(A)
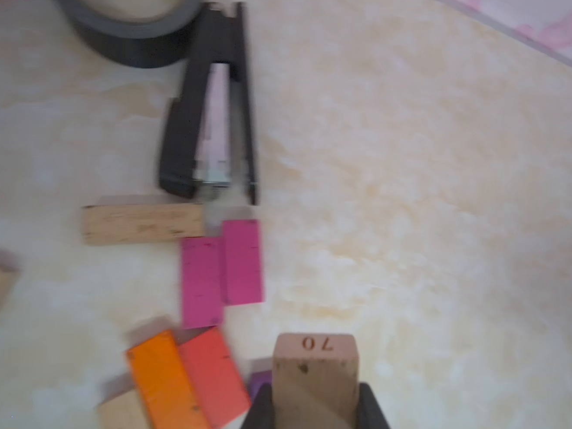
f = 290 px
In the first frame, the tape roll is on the left.
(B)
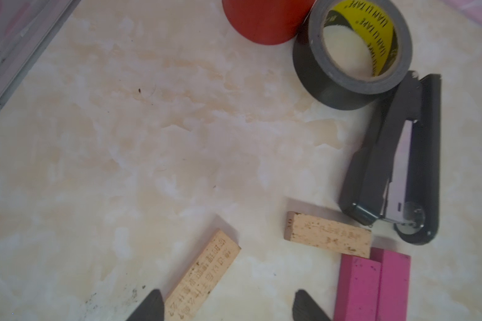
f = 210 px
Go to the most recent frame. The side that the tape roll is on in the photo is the right.
